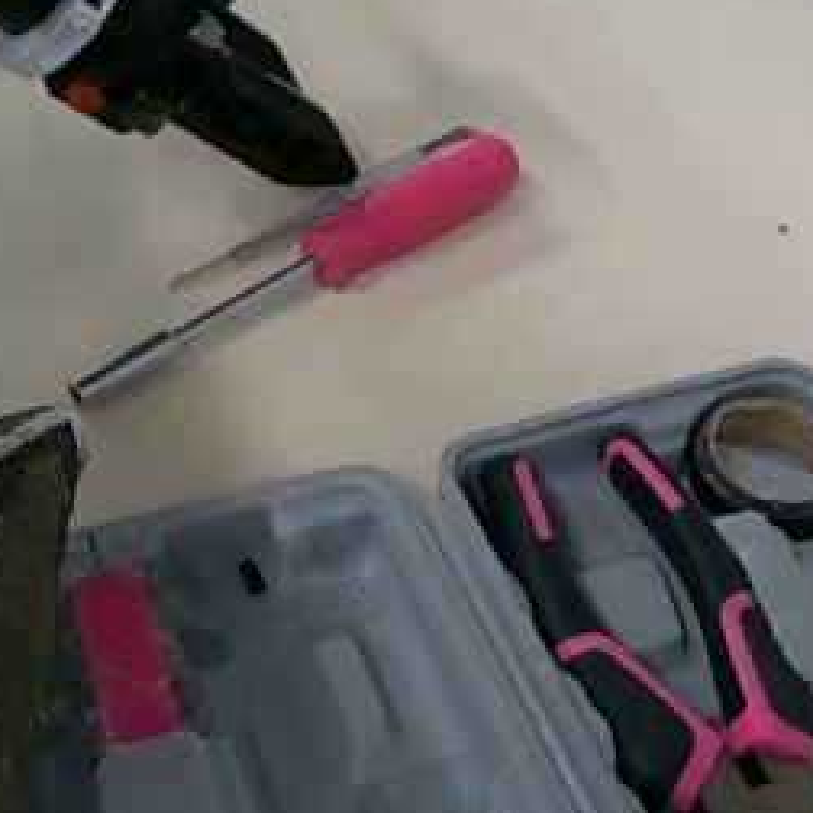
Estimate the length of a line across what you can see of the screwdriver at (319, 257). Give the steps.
Real size: about 15.9 cm
Endpoints: (71, 387), (515, 156)
Apparent size = sqrt((515 - 71)^2 + (387 - 156)^2) = 500 px
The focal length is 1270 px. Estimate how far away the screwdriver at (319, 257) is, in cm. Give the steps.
Depth = focal length * real size / apparent size = 1270 * 15.9 / 500 = 40.4 cm
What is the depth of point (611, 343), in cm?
37.8
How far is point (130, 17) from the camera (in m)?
0.355
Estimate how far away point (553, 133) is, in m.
0.460
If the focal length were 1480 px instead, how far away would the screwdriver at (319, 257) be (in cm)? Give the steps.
Depth = focal length * real size / apparent size = 1480 * 15.9 / 500 = 47.1 cm
